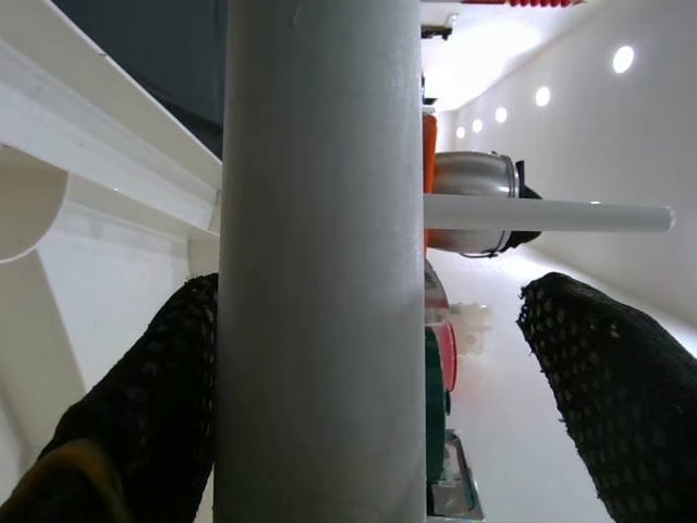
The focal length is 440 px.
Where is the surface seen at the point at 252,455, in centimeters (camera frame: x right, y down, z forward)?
(-1.5, 3.1, 6.8)

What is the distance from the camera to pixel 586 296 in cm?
8.2

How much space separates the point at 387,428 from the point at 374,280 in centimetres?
2.4

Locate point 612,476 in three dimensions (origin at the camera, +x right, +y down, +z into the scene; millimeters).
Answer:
(41, 34, 68)

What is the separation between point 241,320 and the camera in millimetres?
71

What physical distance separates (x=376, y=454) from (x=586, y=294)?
0.05 m

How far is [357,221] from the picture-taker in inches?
2.77

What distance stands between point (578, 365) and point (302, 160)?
0.06m

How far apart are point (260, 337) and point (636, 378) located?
0.188 ft

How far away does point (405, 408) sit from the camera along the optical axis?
2.85 inches

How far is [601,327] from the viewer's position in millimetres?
74

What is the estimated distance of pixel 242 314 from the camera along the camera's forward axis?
7.1 centimetres

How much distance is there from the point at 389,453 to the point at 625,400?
37mm

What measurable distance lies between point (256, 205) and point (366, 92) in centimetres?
2.6

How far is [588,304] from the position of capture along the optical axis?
0.08 m

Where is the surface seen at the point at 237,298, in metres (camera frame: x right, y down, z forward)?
(-0.018, 0.007, 0.071)

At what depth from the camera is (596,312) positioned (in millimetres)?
77

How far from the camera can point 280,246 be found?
0.227ft
